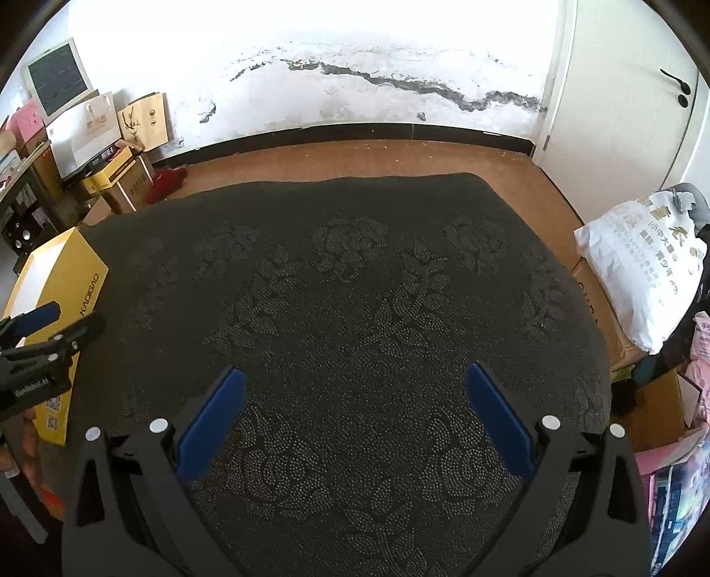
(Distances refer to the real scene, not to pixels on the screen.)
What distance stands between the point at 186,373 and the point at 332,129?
57.58 inches

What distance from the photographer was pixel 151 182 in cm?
118.0

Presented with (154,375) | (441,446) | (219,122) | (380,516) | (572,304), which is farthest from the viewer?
(219,122)

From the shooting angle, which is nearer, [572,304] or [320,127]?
[572,304]

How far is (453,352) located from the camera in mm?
236

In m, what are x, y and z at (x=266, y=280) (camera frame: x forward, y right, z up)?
(0.288, -0.099, 0.011)

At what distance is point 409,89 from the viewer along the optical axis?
1123mm

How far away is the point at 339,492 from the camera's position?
171mm

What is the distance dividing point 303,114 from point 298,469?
1.545 m

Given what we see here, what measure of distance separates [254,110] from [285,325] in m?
1.461

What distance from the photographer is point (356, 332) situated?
9.88 inches

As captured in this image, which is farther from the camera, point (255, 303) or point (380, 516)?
point (255, 303)

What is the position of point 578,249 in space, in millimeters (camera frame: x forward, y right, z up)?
(560, 612, 116)

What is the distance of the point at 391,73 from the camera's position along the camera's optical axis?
1.052m

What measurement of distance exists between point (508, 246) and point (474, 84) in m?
1.363

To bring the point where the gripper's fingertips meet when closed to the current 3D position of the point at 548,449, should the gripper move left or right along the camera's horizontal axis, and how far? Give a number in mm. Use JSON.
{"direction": "right", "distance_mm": 49}

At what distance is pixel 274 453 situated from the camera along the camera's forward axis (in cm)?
18.8

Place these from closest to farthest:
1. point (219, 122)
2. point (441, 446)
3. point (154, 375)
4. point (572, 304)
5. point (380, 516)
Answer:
point (380, 516) < point (441, 446) < point (154, 375) < point (572, 304) < point (219, 122)

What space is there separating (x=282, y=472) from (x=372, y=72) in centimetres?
152.9

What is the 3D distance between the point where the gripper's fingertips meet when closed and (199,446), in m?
0.083

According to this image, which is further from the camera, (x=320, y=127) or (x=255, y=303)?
(x=320, y=127)

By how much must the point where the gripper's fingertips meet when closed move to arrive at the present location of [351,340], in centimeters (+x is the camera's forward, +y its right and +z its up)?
(11.8, -0.6, -0.8)

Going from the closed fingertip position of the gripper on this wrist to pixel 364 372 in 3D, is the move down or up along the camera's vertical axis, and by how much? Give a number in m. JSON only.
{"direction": "down", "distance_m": 0.034}

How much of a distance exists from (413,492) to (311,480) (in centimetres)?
8.1

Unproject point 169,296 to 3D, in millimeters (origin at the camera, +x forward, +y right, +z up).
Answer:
(281, -232, -7)

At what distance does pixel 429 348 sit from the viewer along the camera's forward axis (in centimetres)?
23.9

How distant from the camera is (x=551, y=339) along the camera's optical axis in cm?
23.4
